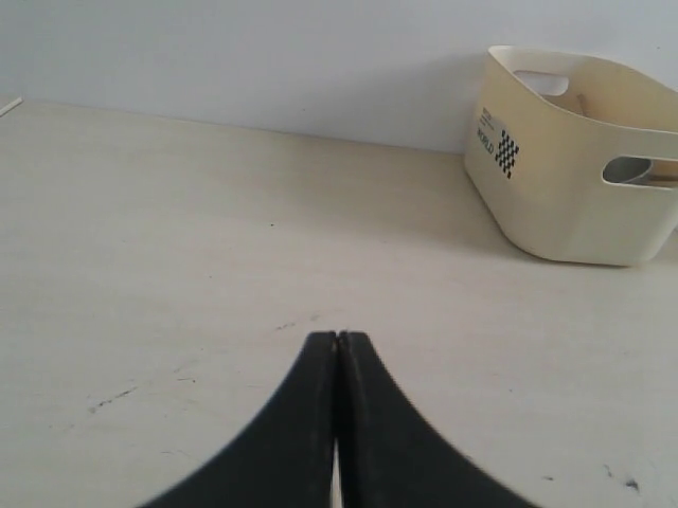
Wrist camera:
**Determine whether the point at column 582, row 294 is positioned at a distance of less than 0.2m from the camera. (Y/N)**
N

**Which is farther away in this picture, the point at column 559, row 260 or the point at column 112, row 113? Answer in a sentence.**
That's the point at column 112, row 113.

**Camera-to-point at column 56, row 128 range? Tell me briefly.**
Close to 0.593m.

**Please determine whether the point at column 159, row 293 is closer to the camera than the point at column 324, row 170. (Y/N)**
Y

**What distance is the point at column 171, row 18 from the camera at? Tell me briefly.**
Close to 0.588m.

